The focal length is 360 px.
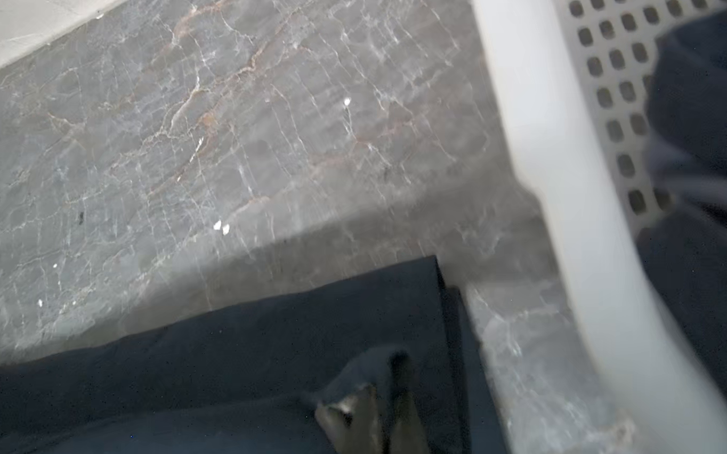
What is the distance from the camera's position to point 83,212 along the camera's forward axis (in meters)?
0.283

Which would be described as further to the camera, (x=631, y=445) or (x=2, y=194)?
(x=2, y=194)

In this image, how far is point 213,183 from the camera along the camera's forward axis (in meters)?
0.241

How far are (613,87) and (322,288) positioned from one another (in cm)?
17.1

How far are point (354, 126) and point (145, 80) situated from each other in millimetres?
182

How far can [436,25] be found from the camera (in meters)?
0.197

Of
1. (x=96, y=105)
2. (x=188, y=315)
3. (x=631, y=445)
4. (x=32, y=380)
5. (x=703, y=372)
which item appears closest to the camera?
(x=703, y=372)

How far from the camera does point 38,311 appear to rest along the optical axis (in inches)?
11.21

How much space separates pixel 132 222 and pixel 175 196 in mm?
38

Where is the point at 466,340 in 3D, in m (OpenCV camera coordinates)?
(0.048, 0.049, 0.166)

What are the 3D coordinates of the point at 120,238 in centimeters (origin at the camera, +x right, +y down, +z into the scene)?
(-16.7, 0.6, 26.5)

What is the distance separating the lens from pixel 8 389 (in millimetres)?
270

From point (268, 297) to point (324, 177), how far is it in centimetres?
7.1

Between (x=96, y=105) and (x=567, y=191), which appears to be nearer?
(x=567, y=191)

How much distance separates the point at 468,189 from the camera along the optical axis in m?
0.179

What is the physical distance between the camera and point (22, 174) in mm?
319

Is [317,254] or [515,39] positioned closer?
[515,39]

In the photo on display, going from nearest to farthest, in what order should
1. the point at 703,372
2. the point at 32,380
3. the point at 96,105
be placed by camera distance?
the point at 703,372, the point at 32,380, the point at 96,105

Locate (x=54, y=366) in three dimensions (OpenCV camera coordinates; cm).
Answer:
(-20.2, 8.5, 26.1)

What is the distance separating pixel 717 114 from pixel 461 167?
0.378ft

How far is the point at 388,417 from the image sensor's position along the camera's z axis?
8.8cm

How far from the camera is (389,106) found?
0.662 ft

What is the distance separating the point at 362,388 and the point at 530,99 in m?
0.081
